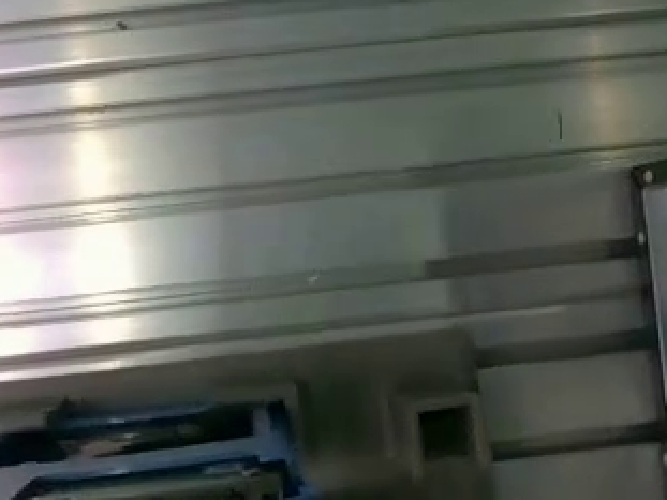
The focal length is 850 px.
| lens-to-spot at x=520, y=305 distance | 37.3 cm |
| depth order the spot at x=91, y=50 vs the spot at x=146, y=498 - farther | The spot at x=91, y=50 |
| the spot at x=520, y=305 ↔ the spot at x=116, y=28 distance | 20.9 cm |
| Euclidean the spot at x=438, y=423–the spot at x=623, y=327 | 9.8 cm |
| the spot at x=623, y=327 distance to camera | 37.8 cm |
